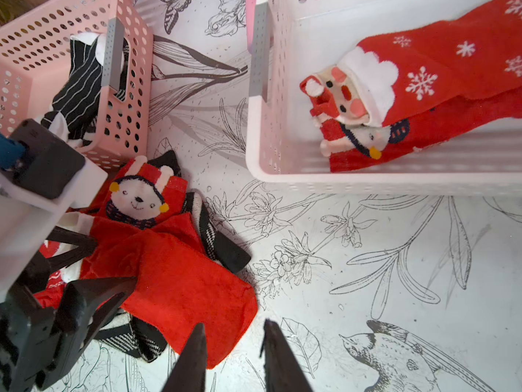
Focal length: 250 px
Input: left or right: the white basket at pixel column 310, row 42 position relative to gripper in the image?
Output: Right.
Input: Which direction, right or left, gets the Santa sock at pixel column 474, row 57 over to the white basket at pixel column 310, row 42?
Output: Left.
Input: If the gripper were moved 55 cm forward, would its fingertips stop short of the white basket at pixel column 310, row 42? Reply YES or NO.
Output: NO.
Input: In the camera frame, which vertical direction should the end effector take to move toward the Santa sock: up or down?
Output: Up.
